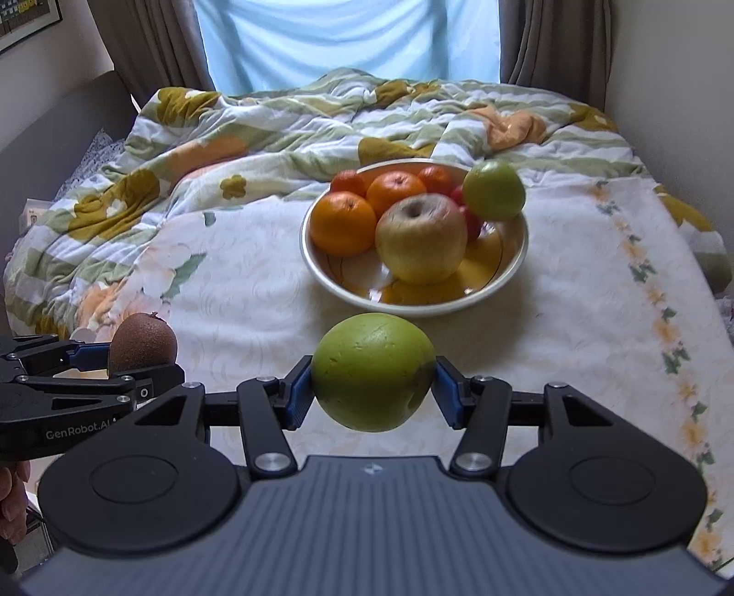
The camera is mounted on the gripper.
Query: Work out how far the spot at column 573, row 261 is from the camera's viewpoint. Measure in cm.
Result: 28 centimetres
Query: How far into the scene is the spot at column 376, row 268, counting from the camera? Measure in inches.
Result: 11 inches
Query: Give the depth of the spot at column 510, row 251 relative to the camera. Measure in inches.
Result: 10 inches
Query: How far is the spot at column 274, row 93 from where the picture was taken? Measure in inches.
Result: 46 inches
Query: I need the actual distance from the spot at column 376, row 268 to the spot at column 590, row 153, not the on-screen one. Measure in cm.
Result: 74 centimetres
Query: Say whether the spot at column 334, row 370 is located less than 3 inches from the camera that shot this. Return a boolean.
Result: false
